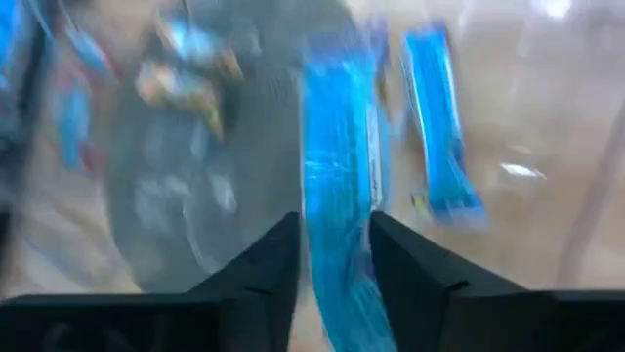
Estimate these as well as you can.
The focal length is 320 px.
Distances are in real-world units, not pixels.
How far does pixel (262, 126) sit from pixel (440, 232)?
18.0cm
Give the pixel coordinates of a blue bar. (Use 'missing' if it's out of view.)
(439, 136)
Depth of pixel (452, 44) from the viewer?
22.1cm
